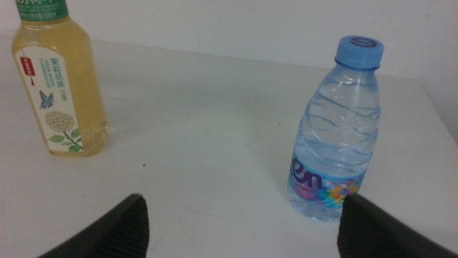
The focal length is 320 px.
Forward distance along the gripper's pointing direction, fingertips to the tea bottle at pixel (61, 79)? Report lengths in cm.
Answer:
19.8
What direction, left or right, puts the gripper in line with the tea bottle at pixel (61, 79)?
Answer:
left
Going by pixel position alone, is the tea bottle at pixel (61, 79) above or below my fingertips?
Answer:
above
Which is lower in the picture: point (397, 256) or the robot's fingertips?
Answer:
point (397, 256)
